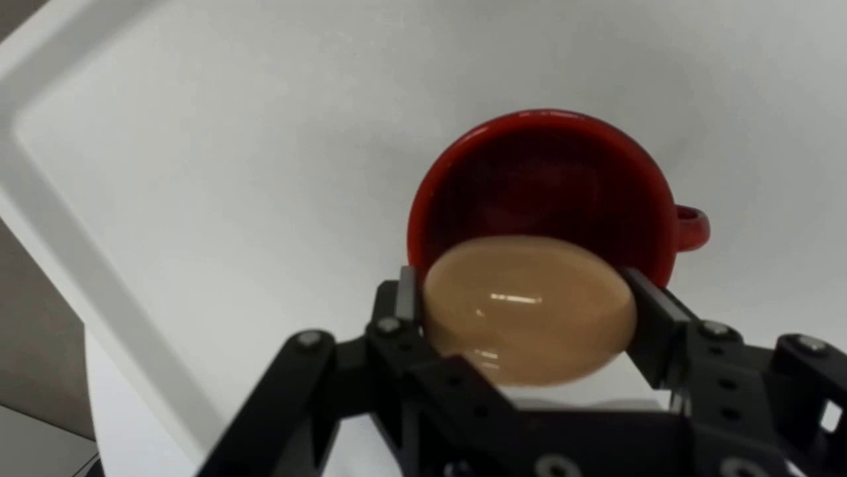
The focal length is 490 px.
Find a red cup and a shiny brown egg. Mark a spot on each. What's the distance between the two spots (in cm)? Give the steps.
Red cup: pixel (543, 179), depth ≈ 21.9 cm
Shiny brown egg: pixel (529, 317), depth ≈ 13.7 cm
Gap across the image ≈ 5.5 cm
Depth gap = 21.9 - 13.7 = 8.2 cm
Straight-line distance = √(gap across the image² + depth gap²) = √(5.5² + 8.2²) = 9.9 cm
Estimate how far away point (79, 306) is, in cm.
27.9
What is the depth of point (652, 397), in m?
0.27
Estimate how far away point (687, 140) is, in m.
0.23
